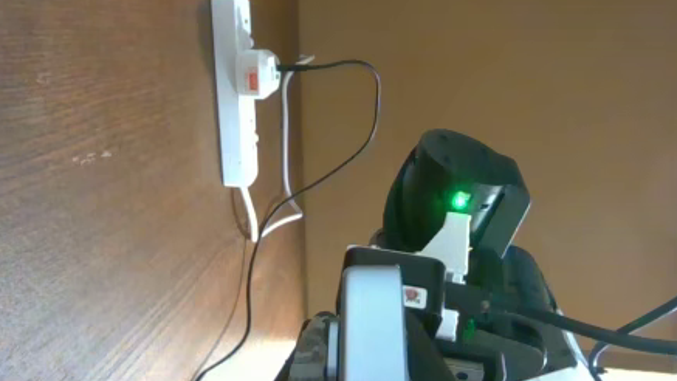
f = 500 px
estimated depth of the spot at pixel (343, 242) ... 1.01 m
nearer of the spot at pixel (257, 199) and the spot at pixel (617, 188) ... The spot at pixel (257, 199)
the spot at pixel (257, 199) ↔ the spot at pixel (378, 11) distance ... 0.41 m
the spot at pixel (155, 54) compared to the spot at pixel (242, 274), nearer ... The spot at pixel (155, 54)
